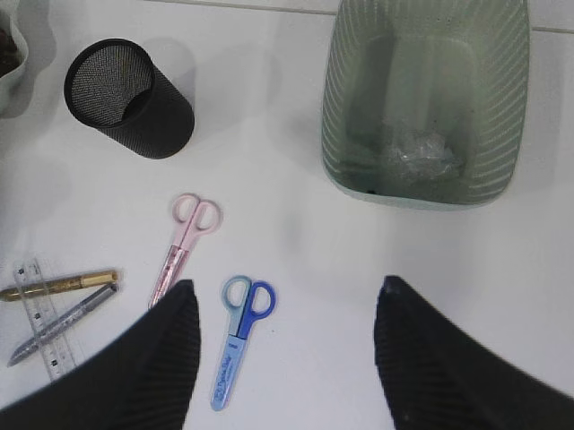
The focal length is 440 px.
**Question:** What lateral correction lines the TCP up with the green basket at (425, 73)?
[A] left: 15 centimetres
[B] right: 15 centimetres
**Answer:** [B] right: 15 centimetres

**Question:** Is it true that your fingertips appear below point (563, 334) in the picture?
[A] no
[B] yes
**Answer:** [A] no

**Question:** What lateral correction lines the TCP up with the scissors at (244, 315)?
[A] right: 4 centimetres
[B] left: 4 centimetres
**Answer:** [B] left: 4 centimetres

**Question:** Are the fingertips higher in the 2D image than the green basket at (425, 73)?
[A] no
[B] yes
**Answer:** [A] no

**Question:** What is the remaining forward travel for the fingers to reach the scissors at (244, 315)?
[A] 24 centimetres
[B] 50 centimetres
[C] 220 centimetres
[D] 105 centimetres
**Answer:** [A] 24 centimetres

